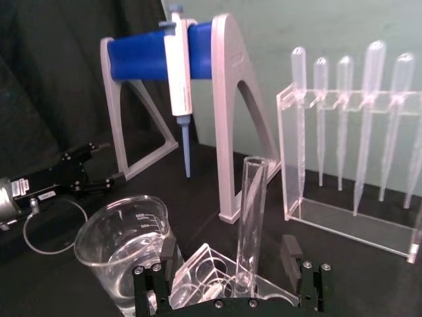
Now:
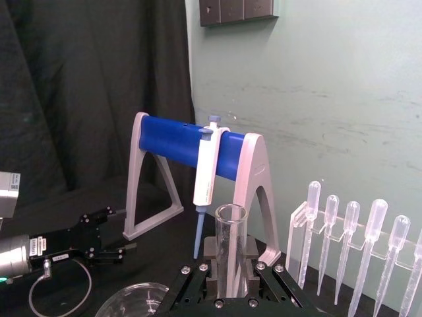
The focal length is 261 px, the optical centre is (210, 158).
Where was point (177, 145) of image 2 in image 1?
[147, 61]
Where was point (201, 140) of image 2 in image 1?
[165, 38]
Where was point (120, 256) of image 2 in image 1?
[108, 185]
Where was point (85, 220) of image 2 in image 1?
[66, 158]
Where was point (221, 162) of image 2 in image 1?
[195, 62]
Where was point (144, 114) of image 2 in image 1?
[108, 39]
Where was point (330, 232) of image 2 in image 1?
[322, 103]
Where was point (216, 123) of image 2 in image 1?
[178, 14]
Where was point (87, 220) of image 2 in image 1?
[68, 158]
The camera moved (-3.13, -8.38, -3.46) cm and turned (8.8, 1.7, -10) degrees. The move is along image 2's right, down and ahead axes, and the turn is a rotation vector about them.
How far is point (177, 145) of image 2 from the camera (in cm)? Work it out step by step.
Match in image 1: (147, 61)
Lens distortion: small
Corrected for the turn = (147, 61) rotated by (-8.8, -1.7, 10) degrees = (156, 94)
Disparity in y = 94 - 145 = -51 px
Pixels from centre = 94 - 158 = -64 px
Depth = (focal length * move down - pixels from centre * move ahead) / disparity = (261 * (-8.38) - (-64) * (-3.46)) / (-51) = (-2187.18 - 221.44) / (-51) = -2408.62 / (-51) = 47.2 cm
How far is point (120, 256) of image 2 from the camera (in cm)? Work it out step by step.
Match in image 1: (108, 185)
Lens distortion: small
Corrected for the turn = (108, 185) rotated by (-8.8, -1.7, 10) degrees = (90, 207)
Disparity in y = 207 - 256 = -49 px
Pixels from centre = 207 - 158 = 49 px
Depth = (focal length * move down - pixels from centre * move ahead) / disparity = (261 * (-8.38) - 49 * (-3.46)) / (-49) = (-2187.18 - (-169.54)) / (-49) = -2017.64 / (-49) = 41.2 cm
